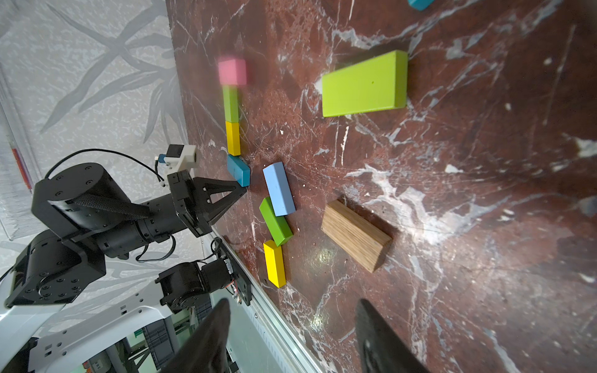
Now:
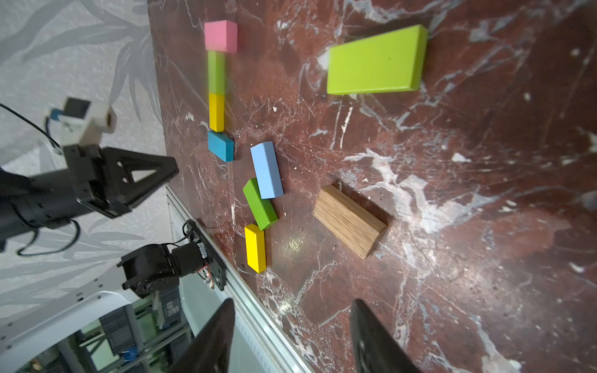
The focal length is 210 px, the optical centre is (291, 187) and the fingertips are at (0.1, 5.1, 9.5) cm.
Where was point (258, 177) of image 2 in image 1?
[271, 196]
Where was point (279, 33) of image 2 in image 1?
[280, 64]
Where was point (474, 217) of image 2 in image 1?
[474, 227]
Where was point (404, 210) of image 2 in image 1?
[406, 223]
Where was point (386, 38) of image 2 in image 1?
[369, 64]
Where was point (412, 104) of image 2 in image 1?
[401, 120]
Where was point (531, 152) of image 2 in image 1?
[521, 160]
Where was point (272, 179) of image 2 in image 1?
[284, 197]
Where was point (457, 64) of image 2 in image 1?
[438, 81]
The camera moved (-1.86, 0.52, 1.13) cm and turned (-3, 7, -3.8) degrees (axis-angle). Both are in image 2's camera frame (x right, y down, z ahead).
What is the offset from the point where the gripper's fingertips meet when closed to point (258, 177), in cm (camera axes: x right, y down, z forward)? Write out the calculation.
Same point in image 1: (271, 196)
Lens distortion: small
Corrected for the turn = (271, 196) rotated by (3, -7, 3.8) degrees = (245, 183)
Parallax in x = 245 - 258 = -13 px
Pixels from centre = 245 - 291 = -46 px
Depth = (focal length * move right - pixels from centre * move ahead) / parallax = (210 * (-1.86) - (-46) * 1.13) / (-13) = (-390.6 - (-51.98)) / (-13) = -338.62 / (-13) = 26.0 cm
Right of the camera ~ -4.2 cm
Down from the camera ~ -1.1 cm
Offset = (right, down, depth) - fingertips = (-4.2, -1.1, 26.0) - (0.1, 5.1, 9.5) = (-4.3, -6.2, 16.5) cm
Is that point where the fingertips would close? no
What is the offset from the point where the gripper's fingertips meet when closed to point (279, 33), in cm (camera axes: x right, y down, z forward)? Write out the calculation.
Same point in image 1: (280, 64)
Lens distortion: small
Corrected for the turn = (280, 64) rotated by (3, -7, 3.8) degrees = (262, 46)
Parallax in x = 262 - 279 = -17 px
Pixels from centre = 262 - 291 = -29 px
Depth = (focal length * move right - pixels from centre * move ahead) / parallax = (210 * (-1.86) - (-29) * 1.13) / (-17) = (-390.6 - (-32.77)) / (-17) = -357.83 / (-17) = 21.0 cm
Right of the camera ~ -1.2 cm
Down from the camera ~ -14.4 cm
Offset = (right, down, depth) - fingertips = (-1.2, -14.4, 21.0) - (0.1, 5.1, 9.5) = (-1.3, -19.5, 11.5) cm
Is that point where the fingertips would close? no
